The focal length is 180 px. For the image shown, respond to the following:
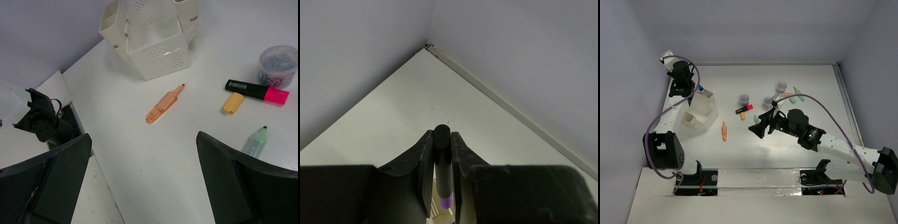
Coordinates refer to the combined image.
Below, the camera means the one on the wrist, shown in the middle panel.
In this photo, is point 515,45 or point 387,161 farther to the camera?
point 515,45

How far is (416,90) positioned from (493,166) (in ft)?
1.41

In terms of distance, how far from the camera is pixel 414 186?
0.06 m

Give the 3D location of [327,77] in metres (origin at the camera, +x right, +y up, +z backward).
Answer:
(-0.210, 0.063, -0.308)

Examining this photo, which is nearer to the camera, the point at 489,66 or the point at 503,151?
the point at 503,151

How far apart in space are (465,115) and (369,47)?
0.26 m

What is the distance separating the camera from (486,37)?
44.4 cm

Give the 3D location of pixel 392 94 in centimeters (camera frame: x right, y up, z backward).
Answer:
(-13.4, 4.8, -42.5)

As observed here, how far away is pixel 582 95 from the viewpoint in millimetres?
408

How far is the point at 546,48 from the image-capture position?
38.0 cm

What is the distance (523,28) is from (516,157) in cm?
29.7

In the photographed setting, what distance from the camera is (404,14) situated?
37.2 cm

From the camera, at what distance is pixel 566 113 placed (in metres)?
0.47

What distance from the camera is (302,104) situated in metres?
0.30

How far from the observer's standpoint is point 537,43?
384 mm

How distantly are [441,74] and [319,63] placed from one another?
0.28 metres

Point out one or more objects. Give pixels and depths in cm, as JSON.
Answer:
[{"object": "purple-black marker", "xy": [443, 160], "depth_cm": 12.4}]
